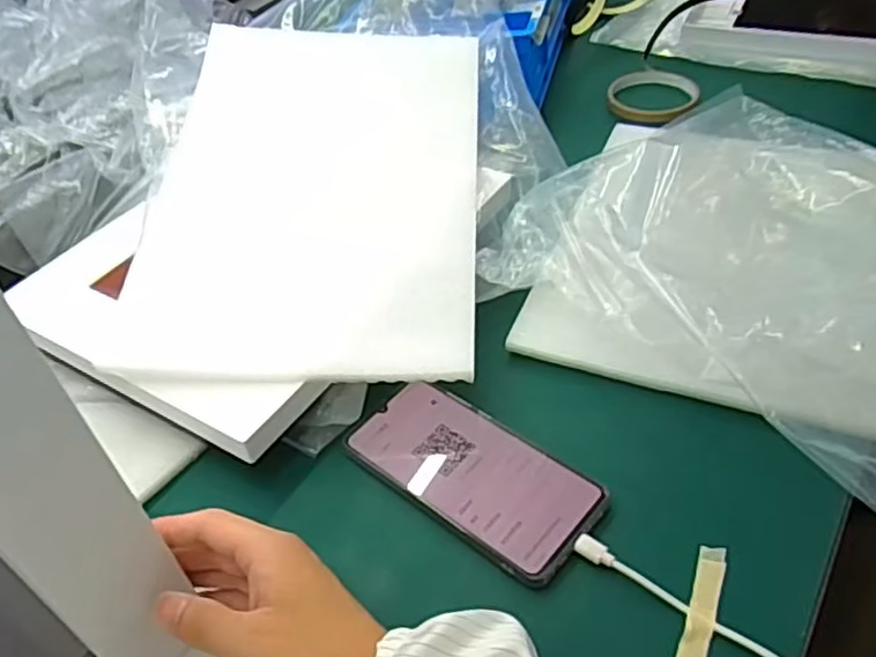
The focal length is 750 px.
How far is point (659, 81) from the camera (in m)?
0.697
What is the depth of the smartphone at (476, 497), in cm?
43.7
